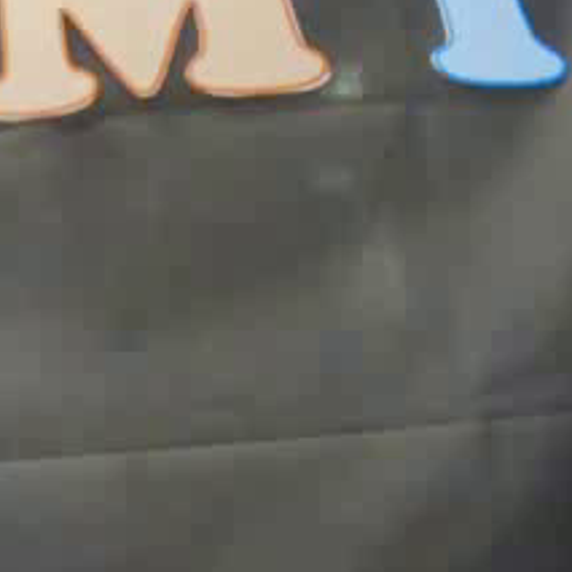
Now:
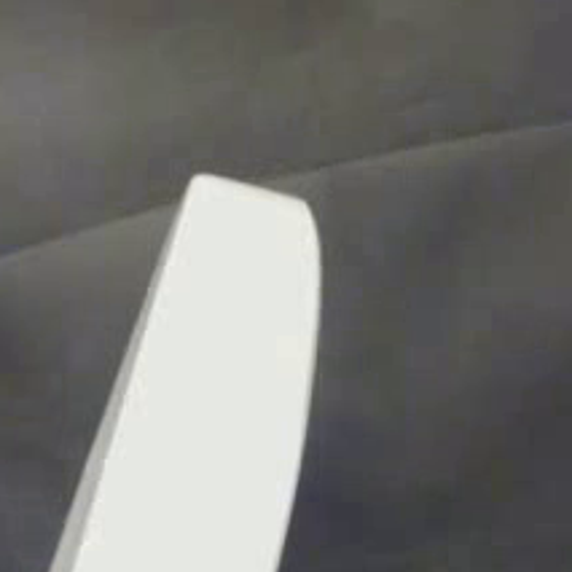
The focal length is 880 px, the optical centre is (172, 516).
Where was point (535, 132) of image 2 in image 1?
[308, 437]
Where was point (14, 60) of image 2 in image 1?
out of view
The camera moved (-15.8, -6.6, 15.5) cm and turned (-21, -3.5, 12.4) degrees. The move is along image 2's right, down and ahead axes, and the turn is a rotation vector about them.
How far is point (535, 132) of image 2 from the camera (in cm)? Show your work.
Match in image 1: (308, 437)
Lens distortion: too large to triangulate
Depth by eye: about 58.9 cm
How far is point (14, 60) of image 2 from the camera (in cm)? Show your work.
Match in image 1: out of view, so can't triangulate
Depth by eye: about 58.4 cm
